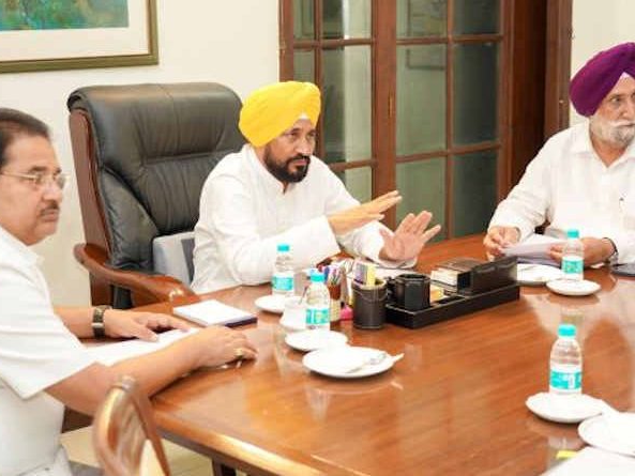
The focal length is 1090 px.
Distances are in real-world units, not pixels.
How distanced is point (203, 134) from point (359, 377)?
160cm

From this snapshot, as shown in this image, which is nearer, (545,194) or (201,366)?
(201,366)

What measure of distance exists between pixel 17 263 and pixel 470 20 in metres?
3.75

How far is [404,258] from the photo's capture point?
2.94m

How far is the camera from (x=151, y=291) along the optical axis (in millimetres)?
2956

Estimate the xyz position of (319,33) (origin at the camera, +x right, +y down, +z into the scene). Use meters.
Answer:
(0.01, -0.86, 4.57)

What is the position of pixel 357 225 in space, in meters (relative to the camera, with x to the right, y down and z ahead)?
(0.11, -0.03, 2.92)

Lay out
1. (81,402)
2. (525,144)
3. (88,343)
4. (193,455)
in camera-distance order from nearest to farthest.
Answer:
1. (81,402)
2. (88,343)
3. (193,455)
4. (525,144)

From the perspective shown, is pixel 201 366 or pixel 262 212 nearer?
pixel 201 366

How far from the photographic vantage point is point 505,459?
1676mm

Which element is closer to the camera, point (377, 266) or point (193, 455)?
point (377, 266)

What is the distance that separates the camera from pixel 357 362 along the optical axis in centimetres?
210

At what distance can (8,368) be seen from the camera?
1813 millimetres

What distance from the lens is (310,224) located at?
114 inches

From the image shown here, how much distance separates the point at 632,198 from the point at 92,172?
1.66 meters

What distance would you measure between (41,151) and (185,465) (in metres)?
1.62

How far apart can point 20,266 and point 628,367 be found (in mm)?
1160

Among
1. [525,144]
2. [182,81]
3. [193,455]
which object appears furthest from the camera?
[525,144]

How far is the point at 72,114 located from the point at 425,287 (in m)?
1.40

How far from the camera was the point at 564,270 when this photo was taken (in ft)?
9.20

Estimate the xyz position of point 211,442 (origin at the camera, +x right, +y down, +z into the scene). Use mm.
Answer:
(-175, 338, 1794)

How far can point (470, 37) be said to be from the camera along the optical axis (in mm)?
5211

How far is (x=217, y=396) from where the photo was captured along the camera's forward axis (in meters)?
1.97
